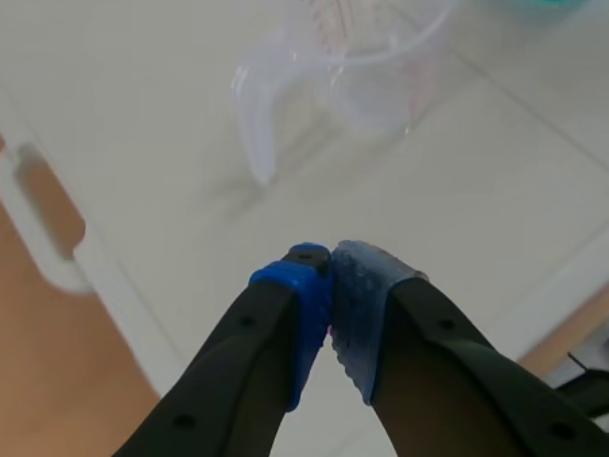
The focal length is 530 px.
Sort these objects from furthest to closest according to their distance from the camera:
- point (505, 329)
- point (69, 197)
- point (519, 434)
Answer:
1. point (69, 197)
2. point (505, 329)
3. point (519, 434)

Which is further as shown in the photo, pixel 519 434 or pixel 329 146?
pixel 329 146

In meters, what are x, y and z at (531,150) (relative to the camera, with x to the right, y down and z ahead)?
(0.129, -0.044, 0.307)

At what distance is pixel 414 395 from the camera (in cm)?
9.4

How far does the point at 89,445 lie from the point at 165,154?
0.339 m

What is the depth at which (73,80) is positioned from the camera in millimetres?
392

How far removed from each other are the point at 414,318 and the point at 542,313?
0.675 ft

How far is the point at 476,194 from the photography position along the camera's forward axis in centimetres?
30.2

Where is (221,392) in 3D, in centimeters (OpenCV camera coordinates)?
(-1.2, 2.3, 7.4)

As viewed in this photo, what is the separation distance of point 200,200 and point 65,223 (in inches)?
3.80

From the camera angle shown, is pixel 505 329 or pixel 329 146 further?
pixel 329 146

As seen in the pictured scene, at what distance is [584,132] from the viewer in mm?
306

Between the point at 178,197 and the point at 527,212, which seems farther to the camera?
the point at 178,197

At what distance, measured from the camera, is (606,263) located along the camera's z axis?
276 mm

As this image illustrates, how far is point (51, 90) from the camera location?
0.391 m

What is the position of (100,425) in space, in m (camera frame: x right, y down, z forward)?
(-0.208, 0.201, 0.522)

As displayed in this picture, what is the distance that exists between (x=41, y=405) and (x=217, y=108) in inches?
15.31

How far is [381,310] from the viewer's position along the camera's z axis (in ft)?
0.351

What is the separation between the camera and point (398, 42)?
353 mm

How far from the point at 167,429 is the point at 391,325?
0.167 feet

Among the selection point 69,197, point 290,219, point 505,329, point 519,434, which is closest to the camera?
point 519,434

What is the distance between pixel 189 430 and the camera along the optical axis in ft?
0.219

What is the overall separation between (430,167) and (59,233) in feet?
0.789
